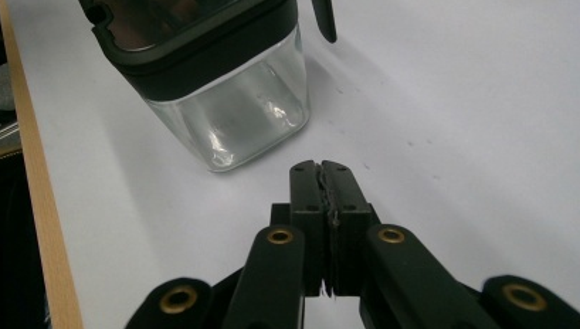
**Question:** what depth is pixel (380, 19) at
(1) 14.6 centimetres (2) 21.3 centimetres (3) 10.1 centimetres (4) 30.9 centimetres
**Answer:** 2

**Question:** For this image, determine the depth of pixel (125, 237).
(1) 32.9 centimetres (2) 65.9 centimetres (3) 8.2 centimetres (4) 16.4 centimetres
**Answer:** 4

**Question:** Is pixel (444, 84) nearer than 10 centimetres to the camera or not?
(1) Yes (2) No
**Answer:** 2

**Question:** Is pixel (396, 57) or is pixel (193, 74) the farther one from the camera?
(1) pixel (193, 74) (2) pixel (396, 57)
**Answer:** 2

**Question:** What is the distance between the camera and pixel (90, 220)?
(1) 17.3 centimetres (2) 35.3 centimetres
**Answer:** 1

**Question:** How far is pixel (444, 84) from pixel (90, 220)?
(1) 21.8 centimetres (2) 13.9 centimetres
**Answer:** 1

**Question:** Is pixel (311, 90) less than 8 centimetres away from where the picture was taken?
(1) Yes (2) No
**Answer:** 2

